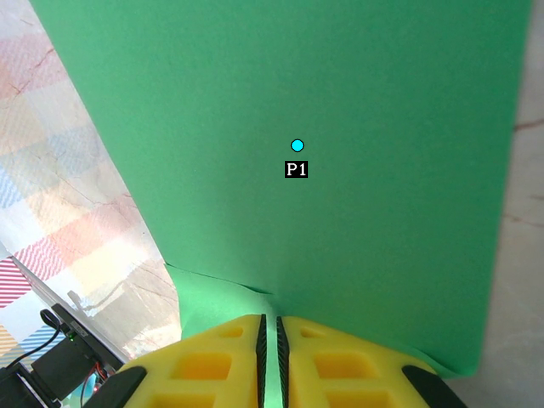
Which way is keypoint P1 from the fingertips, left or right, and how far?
Probably 0.4 cm right.

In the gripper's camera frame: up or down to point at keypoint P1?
Move up in the image.

